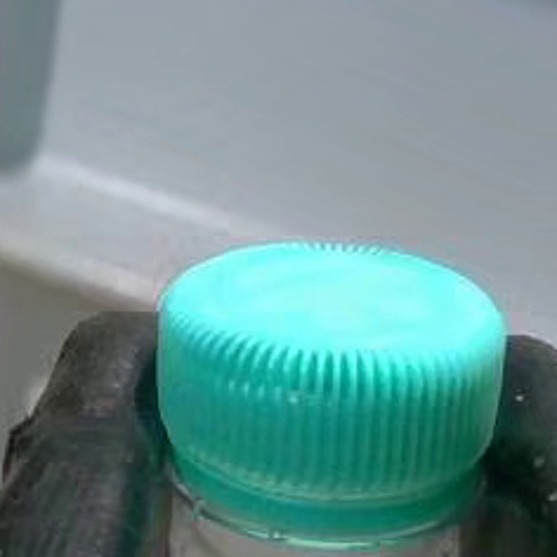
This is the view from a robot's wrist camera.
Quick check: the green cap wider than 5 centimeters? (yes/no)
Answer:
no
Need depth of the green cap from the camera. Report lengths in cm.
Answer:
7.0
